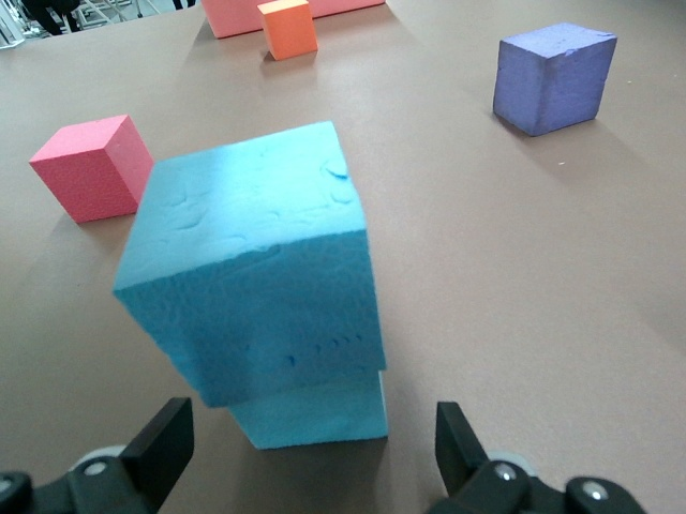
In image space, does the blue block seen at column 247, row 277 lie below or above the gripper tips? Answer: In the photo, the blue block seen at column 247, row 277 is above the gripper tips.
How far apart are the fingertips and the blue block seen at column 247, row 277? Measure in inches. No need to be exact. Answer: Around 3 in, I'd say.
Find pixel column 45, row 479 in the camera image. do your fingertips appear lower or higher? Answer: The fingertips are higher in the camera image.
